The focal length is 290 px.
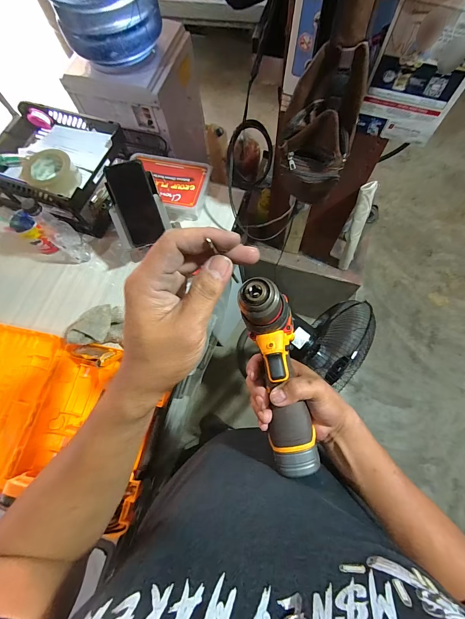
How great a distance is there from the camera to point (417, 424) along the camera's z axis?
4.554 feet

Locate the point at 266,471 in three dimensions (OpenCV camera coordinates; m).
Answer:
(0.040, 0.189, 0.333)

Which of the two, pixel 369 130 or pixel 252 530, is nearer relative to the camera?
pixel 252 530

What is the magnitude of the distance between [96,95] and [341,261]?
3.192 ft

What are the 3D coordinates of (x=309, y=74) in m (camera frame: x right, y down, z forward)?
(0.129, -0.392, 0.465)

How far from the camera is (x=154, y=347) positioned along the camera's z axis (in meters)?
0.207

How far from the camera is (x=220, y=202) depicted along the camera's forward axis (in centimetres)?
82.0

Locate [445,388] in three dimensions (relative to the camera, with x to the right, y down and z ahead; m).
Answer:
(1.059, 0.389, 1.377)

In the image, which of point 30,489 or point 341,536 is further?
point 30,489

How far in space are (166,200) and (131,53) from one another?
0.406m

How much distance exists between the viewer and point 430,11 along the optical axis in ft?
1.299

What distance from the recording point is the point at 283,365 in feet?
1.060

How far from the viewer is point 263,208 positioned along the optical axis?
3.359 ft

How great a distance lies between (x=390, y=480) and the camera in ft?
1.086

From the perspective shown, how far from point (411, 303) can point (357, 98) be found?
1441 mm

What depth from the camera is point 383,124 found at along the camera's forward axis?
0.550 m

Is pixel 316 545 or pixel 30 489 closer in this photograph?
pixel 316 545

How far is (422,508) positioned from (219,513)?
237 mm

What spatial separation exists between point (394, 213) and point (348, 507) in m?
1.908

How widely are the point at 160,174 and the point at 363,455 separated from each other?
0.780 metres

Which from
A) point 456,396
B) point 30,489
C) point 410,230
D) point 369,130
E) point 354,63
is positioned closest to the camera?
point 30,489

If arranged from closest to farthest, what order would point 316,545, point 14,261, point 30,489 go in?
1. point 316,545
2. point 30,489
3. point 14,261

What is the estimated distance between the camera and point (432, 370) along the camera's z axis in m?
1.409
